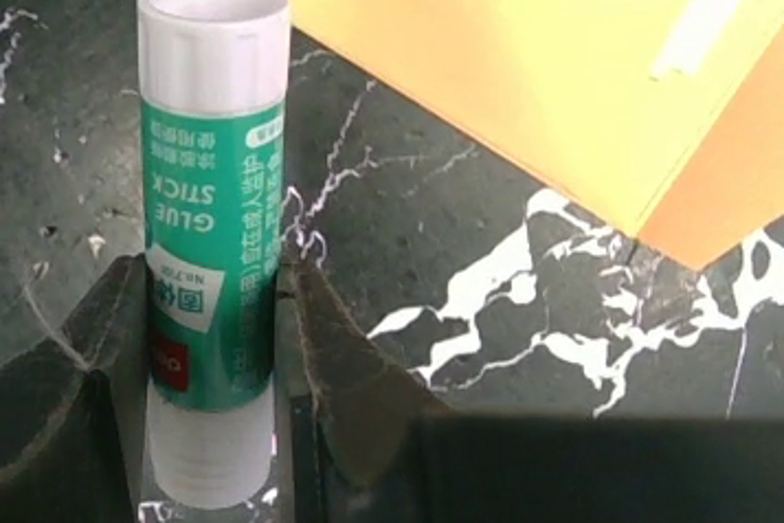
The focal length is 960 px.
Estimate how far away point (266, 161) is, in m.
0.125
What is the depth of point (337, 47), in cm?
24.1
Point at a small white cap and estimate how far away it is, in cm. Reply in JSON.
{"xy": [211, 447], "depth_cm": 14.4}
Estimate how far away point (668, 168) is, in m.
0.237
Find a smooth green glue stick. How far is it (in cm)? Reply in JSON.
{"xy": [211, 23], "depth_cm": 11.5}
